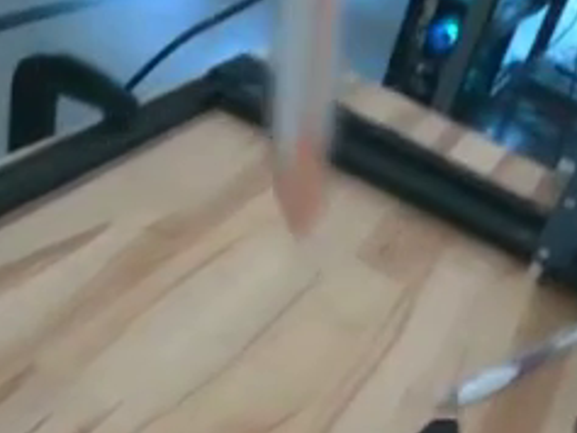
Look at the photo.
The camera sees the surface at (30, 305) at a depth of 47 cm.
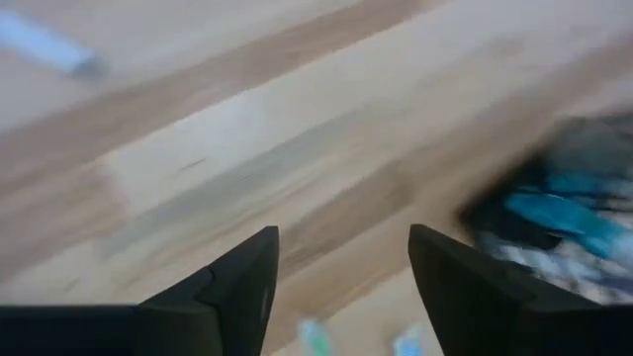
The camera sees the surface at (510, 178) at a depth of 27 cm.
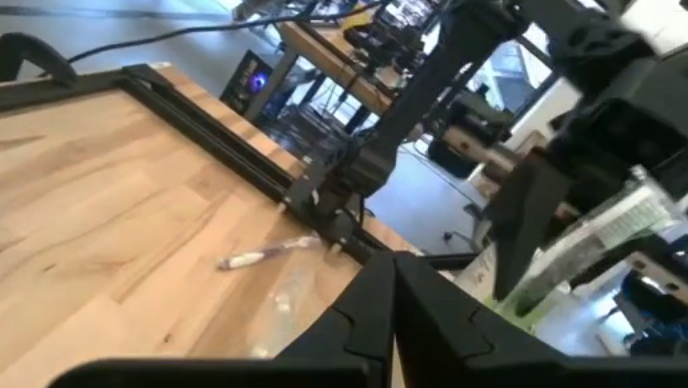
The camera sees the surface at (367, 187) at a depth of 65 cm.
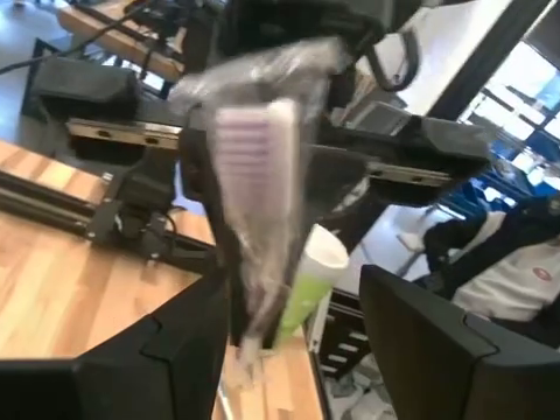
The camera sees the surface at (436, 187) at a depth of 19 cm.
